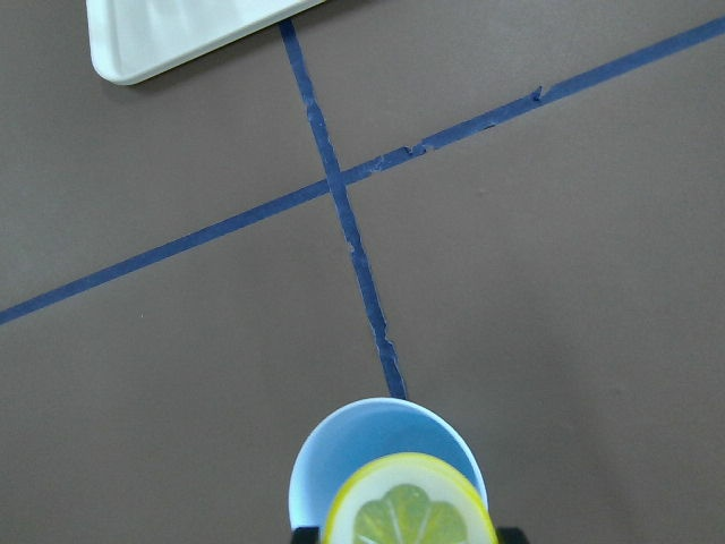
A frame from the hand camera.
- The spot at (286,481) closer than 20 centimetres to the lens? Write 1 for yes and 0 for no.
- 0
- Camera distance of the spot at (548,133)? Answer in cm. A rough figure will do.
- About 30 centimetres.
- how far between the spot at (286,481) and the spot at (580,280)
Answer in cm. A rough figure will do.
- About 20 centimetres.
